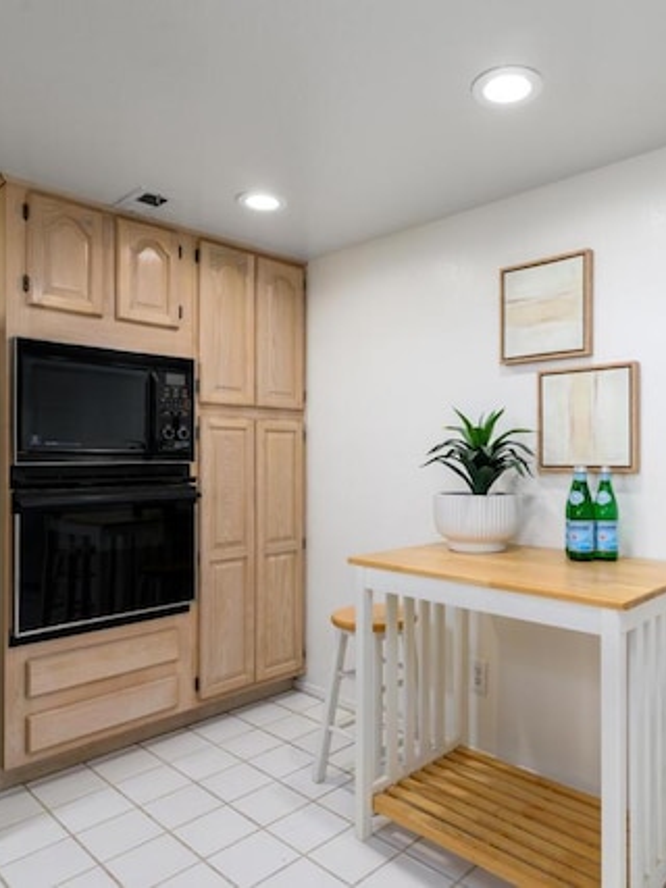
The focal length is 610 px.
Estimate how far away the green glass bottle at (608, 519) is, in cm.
195.9
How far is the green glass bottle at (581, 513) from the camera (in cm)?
199.4
